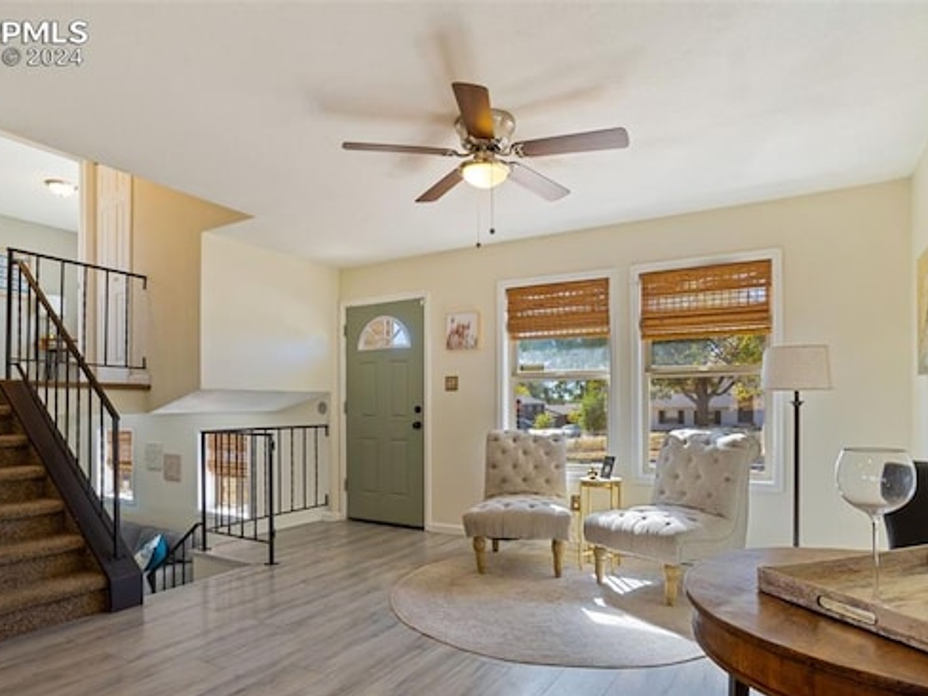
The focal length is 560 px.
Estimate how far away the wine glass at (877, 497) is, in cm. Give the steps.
Opposite edges: (874, 447), (874, 595)
Physical size: about 26.5 cm
Apparent size = 595 - 447 = 148 px
Distance = focal length * physical size / apparent size = 560 * 26.5 / 148 = 100.3 cm
